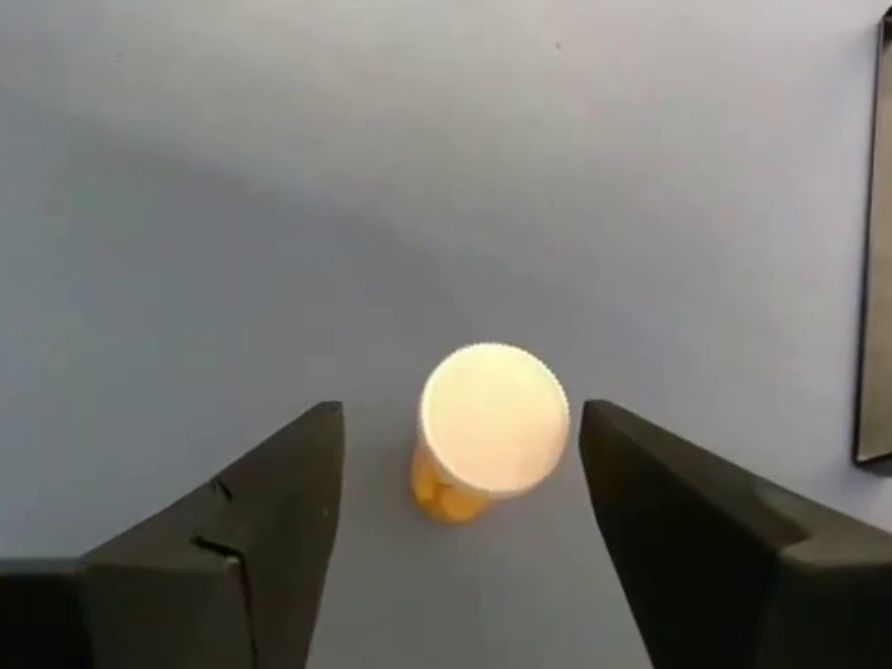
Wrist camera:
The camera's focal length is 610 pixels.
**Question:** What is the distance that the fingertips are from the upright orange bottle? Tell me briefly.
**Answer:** Close to 0.7 cm.

